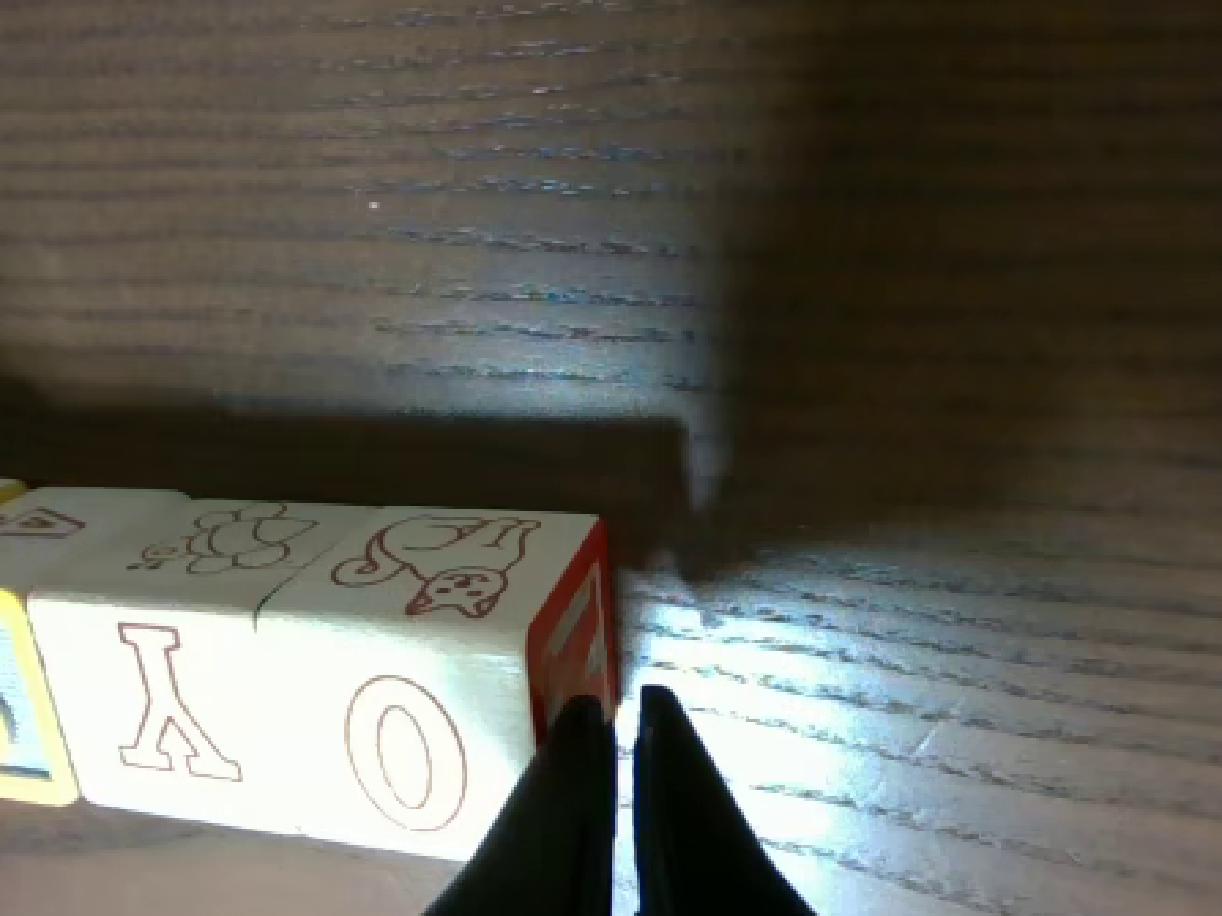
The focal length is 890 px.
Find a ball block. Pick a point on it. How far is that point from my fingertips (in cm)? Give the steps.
Where the fingertips would meet: pixel (596, 765), depth ≈ 9.5 cm
Ball block: pixel (143, 616), depth ≈ 9.5 cm
Ahead = object depth − fingertip depth = 9.5 − 9.5 = 0.0 cm
Right of the fingertips ≈ -4.9 cm
Down from the fingertips ≈ -1.6 cm
Straight-line distance = √(ahead² + right² + down²) = √(0.0² + (-4.9)² + (-1.6)²) = 5.2 cm
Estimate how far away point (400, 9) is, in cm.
9.7
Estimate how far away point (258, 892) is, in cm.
14.8
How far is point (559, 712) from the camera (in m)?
0.09
